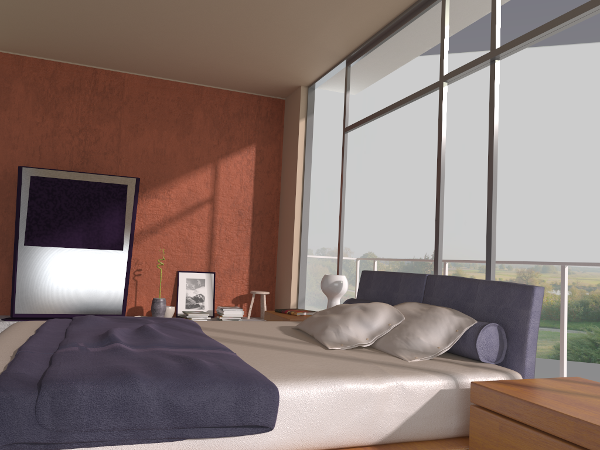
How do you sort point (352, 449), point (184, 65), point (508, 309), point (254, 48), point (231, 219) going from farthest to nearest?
point (231, 219) > point (184, 65) > point (254, 48) > point (508, 309) > point (352, 449)

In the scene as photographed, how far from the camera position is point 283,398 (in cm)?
184

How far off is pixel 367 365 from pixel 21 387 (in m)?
1.30

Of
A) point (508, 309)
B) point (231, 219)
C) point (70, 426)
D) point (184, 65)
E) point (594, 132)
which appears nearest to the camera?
point (70, 426)

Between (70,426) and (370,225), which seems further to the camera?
(370,225)

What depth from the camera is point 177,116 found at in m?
6.39

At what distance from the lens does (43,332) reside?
2568 mm

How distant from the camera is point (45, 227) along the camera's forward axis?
213 inches

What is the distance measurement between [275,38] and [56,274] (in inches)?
129

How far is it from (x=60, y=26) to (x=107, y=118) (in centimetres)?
125

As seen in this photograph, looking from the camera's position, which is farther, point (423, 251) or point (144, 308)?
point (423, 251)

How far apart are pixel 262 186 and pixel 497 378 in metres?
4.89

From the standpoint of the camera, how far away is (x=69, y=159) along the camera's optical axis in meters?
5.92

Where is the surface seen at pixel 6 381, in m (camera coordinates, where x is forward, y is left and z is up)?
(1.60, 0.90, -0.48)

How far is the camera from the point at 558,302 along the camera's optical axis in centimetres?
2051

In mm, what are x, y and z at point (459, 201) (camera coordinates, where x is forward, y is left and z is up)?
(21995, -6759, 980)

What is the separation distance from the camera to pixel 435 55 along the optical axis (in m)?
22.8

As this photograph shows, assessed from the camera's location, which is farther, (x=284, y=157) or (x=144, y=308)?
(x=284, y=157)

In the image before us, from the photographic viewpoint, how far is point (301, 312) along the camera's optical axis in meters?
4.24

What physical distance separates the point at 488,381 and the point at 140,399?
4.28 ft

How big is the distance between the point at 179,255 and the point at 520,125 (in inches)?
749

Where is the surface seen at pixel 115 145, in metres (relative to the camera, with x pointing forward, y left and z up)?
(6.11, 2.17, 0.94)

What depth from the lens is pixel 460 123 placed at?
22.2m
